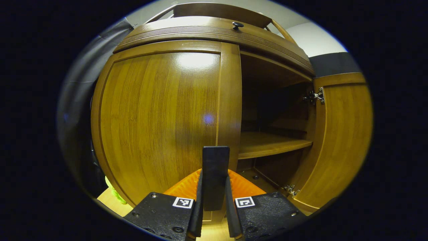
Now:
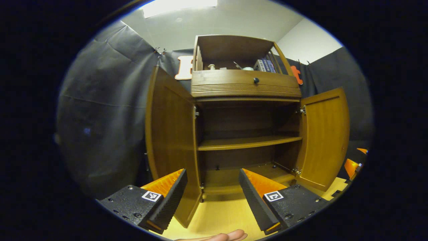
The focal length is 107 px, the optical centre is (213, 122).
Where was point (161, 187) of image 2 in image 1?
on the gripper
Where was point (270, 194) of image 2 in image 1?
on the gripper
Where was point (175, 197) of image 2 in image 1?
on the gripper
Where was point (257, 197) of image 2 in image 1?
on the gripper
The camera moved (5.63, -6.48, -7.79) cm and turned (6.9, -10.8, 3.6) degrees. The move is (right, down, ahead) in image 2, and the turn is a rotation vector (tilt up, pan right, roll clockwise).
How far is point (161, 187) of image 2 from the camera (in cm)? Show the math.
In image 1: it moves with the camera, so can't triangulate
Depth ≈ 8.0 cm
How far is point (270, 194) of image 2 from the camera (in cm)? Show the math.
In image 1: it moves with the camera, so can't triangulate
Depth ≈ 5.9 cm
